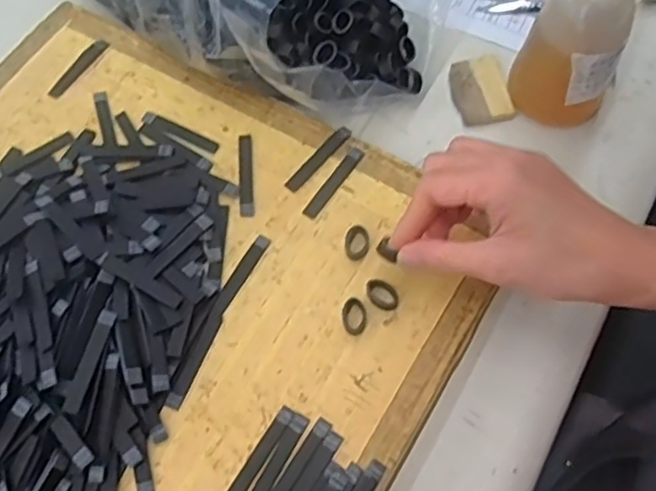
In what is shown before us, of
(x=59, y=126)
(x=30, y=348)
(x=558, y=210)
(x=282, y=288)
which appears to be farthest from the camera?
(x=59, y=126)

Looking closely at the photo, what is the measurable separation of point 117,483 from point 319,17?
12.64 inches

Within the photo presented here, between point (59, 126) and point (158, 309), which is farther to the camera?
point (59, 126)

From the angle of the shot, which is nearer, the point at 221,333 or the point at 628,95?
the point at 221,333

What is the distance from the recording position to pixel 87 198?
41.9 centimetres

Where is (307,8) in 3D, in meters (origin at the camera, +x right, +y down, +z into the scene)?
(-0.014, -0.167, 0.462)

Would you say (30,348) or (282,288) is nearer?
(30,348)

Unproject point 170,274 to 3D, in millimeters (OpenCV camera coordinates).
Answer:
(-97, 18, 405)

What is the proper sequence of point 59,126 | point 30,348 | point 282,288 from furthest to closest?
point 59,126 > point 282,288 > point 30,348

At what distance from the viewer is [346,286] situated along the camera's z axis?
1.340 ft

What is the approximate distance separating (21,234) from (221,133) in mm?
145

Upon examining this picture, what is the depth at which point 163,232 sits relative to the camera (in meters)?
0.414

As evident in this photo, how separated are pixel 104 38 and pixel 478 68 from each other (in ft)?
0.916

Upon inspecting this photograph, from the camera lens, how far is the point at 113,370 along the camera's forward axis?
0.377 m

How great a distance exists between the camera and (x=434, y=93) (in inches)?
19.16

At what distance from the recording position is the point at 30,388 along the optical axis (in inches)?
14.22

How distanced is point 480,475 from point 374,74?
0.887 ft

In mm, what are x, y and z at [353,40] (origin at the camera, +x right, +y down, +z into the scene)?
(18, -140, 450)

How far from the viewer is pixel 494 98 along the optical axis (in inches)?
18.54

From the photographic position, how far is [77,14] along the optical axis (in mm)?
503

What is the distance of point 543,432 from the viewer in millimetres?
383

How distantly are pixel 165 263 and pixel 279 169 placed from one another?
0.329 ft

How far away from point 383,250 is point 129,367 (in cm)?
16.1
